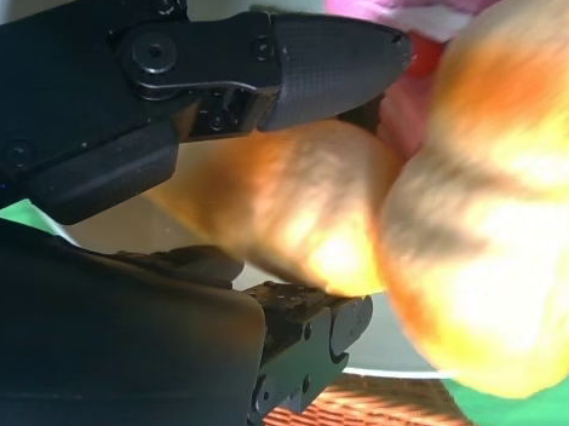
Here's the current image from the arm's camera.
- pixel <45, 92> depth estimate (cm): 7.0
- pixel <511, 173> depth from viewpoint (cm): 9.1
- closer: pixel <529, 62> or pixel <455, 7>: pixel <529, 62>
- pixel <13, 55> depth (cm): 6.9
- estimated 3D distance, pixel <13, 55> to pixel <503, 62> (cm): 9.4
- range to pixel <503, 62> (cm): 10.1
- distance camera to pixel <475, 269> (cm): 9.9
